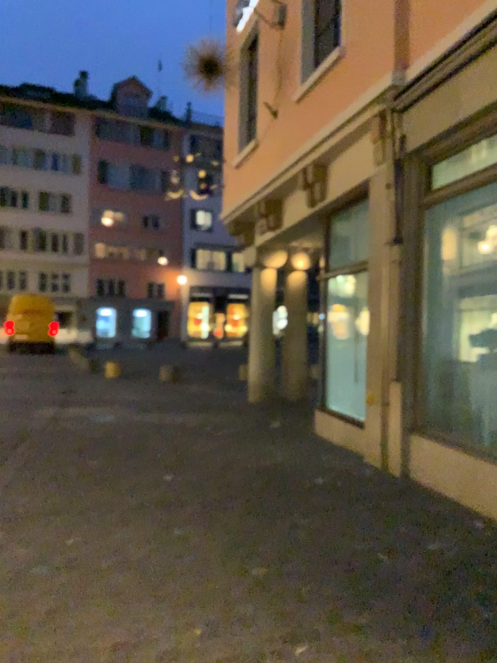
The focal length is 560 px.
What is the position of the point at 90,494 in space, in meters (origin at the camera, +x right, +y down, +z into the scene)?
(-1.24, 1.35, 4.45)

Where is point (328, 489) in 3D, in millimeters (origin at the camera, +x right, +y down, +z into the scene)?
(663, 1346, 4566)

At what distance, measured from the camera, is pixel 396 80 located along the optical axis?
486cm

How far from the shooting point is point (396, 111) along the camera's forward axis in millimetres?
4988

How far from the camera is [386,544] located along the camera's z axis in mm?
3383

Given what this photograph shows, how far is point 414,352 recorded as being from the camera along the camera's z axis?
4.93 metres

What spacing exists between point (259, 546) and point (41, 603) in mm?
1256

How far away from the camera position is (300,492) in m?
4.51

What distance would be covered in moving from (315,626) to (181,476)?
2.69 metres

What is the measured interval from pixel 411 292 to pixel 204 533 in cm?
272

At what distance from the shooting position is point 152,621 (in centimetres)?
251

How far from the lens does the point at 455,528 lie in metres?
3.63

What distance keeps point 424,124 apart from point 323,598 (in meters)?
3.65

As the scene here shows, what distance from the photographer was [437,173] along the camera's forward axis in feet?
15.5

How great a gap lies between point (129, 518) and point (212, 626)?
1.58 metres

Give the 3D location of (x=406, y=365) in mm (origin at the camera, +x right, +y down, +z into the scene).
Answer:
(1399, 360, 4930)

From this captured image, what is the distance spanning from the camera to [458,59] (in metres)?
4.05

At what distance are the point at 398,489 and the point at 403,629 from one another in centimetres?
220
